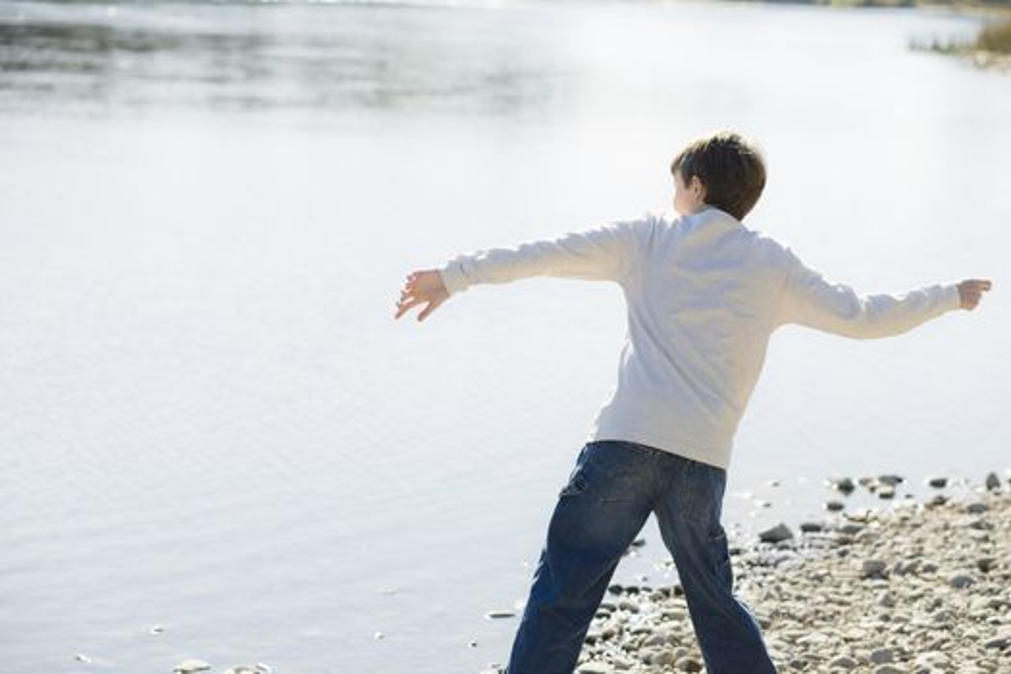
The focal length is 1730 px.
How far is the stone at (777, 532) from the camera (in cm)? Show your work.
Edge pixels: (759, 541), (792, 530)
Physical size ≈ 18.0 cm
Apparent size = sqrt((792 - 759)^2 + (541 - 530)^2) = 35 px
Distance from the camera = focal length * physical size / apparent size = 1730 * 18.0 / 35 = 889.7 cm
